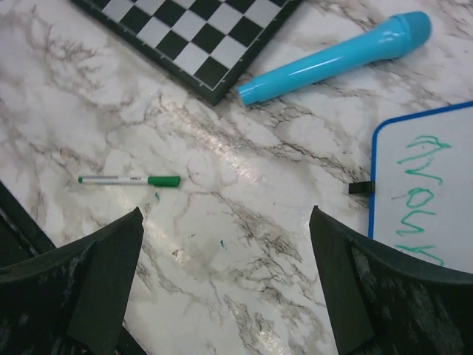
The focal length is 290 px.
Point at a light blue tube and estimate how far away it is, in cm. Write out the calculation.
Pixel: (404, 32)
Edges: (245, 104), (430, 21)
Size in pixels = √((430 − 245)² + (104 − 21)²) = 203 px
Real size ≈ 23.0 cm
Depth = focal length × real size / size in pixels = 290 × 23.0 / 203 = 32.9 cm
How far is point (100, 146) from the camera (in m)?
0.40
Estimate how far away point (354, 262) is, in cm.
9.5
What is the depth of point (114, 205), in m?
0.38
